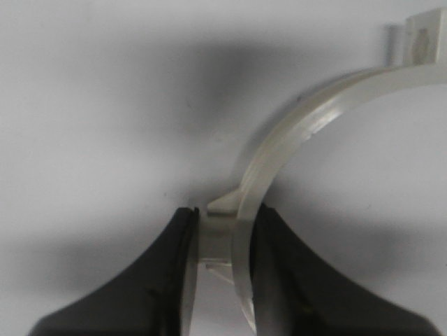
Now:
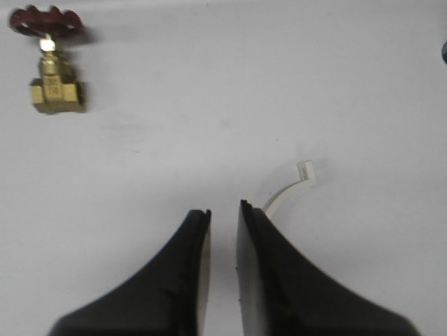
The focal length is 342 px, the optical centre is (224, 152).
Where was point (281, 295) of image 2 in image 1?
on the gripper
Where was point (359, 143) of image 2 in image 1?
out of view
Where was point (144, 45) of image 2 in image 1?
out of view
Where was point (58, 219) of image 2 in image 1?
out of view
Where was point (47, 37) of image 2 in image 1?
out of view
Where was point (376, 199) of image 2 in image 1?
out of view
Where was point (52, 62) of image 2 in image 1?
out of view
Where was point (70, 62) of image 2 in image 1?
out of view
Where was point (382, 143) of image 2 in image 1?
out of view
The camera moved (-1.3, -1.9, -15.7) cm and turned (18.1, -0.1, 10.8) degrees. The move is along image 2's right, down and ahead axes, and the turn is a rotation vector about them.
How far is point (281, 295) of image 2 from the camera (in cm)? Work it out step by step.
Match in image 1: it moves with the camera, so can't triangulate
Depth ≈ 7.0 cm
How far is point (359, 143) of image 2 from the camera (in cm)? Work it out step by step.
Match in image 1: out of view, so can't triangulate
Depth ≈ 30.7 cm
